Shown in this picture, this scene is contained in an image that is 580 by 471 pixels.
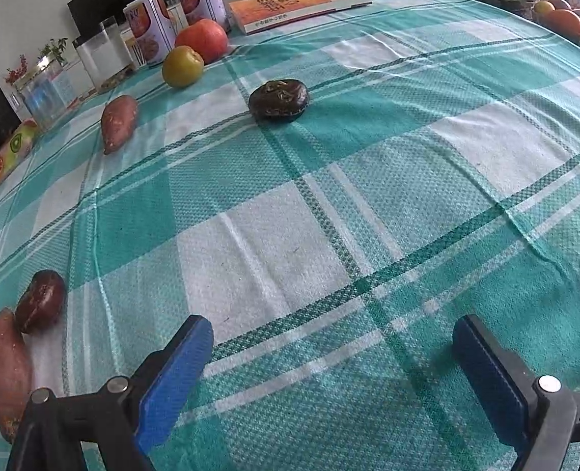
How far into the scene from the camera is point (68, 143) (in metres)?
0.338

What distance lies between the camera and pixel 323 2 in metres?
0.368

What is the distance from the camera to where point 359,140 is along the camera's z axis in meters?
0.188

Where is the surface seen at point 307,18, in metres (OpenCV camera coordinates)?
(0.015, -0.319, 0.383)

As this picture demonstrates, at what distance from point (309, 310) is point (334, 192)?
0.068 metres

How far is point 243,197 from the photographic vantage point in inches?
7.20

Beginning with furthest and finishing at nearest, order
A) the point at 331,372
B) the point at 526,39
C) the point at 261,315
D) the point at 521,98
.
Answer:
the point at 526,39 > the point at 521,98 > the point at 261,315 > the point at 331,372

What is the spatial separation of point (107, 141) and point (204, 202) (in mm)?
153

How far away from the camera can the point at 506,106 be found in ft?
0.592

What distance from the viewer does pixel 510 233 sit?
125 millimetres

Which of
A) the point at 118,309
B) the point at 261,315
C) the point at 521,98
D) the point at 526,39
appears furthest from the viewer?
the point at 526,39

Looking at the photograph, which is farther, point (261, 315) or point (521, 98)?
point (521, 98)

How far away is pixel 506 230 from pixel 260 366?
13.1 centimetres

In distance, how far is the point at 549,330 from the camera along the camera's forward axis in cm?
9.4

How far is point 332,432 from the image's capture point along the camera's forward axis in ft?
0.326

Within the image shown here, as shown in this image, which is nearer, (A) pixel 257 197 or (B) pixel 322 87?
(A) pixel 257 197

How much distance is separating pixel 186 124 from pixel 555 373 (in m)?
0.305

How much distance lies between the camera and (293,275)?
143mm

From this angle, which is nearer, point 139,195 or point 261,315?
point 261,315

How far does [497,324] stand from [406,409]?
0.051 meters

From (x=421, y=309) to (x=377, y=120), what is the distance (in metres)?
0.134

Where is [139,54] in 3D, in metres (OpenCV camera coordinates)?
(-0.272, -0.307, 0.431)

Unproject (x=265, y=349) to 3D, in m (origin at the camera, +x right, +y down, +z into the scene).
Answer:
(-0.011, 0.048, 0.126)
